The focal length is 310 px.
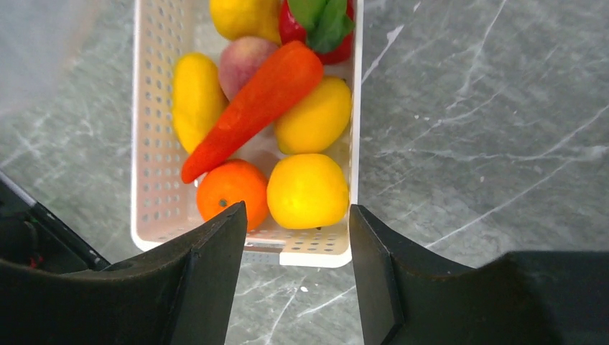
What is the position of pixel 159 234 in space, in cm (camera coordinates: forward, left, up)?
(30.9, 15.0, -6.3)

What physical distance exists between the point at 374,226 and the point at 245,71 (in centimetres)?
22.4

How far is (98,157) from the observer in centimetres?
39.0

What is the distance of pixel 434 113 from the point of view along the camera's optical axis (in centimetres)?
32.9

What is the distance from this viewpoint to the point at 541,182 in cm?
31.5

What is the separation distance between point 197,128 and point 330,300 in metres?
0.235

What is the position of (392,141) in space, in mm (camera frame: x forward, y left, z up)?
(336, -89, 32)

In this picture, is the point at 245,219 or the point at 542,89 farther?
the point at 542,89

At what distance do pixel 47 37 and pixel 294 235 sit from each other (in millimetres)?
409

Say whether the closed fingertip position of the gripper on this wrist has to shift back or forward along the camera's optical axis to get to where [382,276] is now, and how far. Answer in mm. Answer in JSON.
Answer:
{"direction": "back", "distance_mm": 68}

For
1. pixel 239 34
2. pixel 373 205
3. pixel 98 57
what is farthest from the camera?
pixel 98 57

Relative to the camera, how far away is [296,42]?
0.832 ft

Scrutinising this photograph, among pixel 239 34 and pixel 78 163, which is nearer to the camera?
pixel 239 34

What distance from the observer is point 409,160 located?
334 mm

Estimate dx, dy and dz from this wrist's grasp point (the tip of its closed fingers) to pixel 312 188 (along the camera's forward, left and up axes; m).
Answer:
(0.127, -0.007, 0.003)

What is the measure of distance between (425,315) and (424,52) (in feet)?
1.077

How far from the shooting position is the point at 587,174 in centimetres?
30.8

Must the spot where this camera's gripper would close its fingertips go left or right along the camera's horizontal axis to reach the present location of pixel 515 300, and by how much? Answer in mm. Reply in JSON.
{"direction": "right", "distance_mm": 29}

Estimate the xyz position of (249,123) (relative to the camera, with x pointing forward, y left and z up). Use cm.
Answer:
(27.5, 5.3, 4.2)

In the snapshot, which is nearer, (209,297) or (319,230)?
(209,297)

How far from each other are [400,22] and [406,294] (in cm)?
33.5

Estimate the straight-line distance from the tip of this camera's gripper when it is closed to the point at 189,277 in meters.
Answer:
0.075

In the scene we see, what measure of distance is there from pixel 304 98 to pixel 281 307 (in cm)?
23.7

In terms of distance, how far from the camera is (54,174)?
1.314ft

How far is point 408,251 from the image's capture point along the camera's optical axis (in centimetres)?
8.7

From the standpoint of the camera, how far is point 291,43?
0.254 metres

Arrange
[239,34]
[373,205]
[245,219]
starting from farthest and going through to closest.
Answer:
[373,205]
[239,34]
[245,219]
